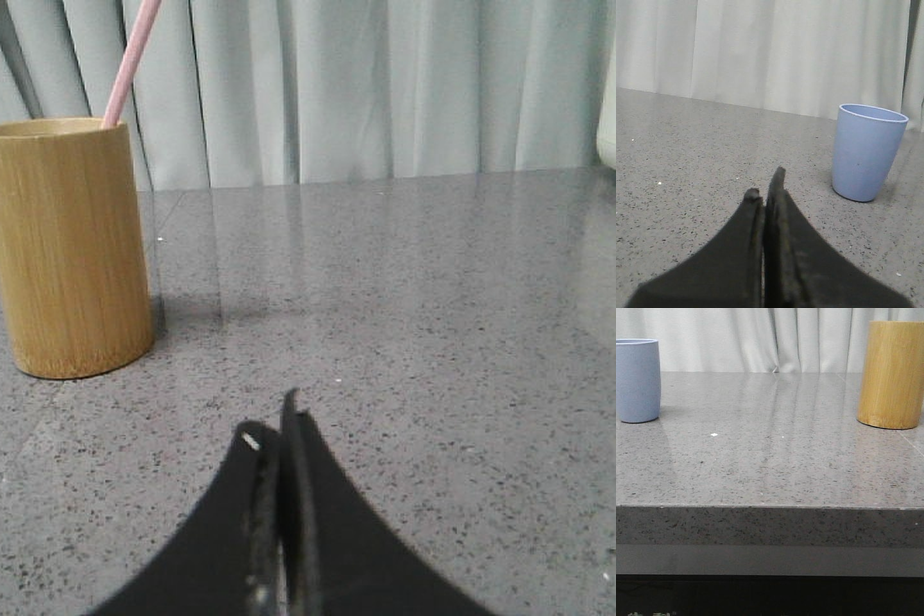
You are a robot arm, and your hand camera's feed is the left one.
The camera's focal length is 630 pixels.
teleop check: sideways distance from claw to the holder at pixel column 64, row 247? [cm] It comes to 10.5 cm to the left.
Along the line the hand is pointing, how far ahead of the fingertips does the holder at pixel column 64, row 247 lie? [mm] Something like 208 mm.
